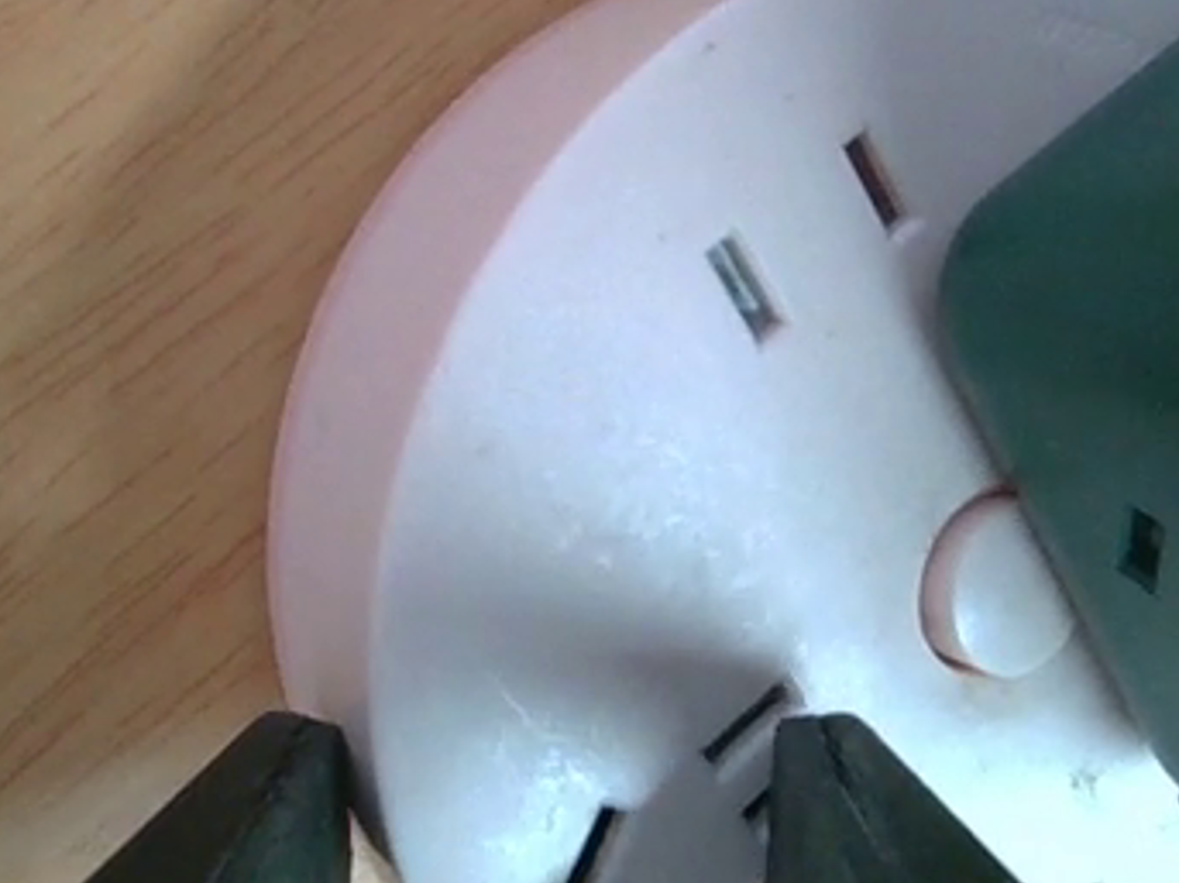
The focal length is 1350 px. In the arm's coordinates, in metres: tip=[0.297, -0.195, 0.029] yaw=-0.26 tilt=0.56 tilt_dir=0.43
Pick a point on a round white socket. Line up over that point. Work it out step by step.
Round white socket: at (634, 458)
Spot straight below the gripper: (558, 785)
Offset right in the image ≈ 0.003 m
Offset up in the image ≈ 0.025 m
Image right, in the arm's axes = (cos(yaw), sin(yaw)) = (cos(-0.26), sin(-0.26)) = (0.966, -0.257)
Image up, in the arm's axes = (-sin(yaw), cos(yaw)) = (0.257, 0.966)
Move = offset right * image right + offset up * image up = 0.003 * (0.966, -0.257) + 0.025 * (0.257, 0.966) = (0.009, 0.023) m
Target = tip + move = (0.297, -0.195) + (0.009, 0.023) = (0.306, -0.172) m
Distance to move = sqrt(0.009^2 + 0.023^2) = 0.025 m
Already lined up (within 0.02 m)? 0.025 >= 0.02, so no
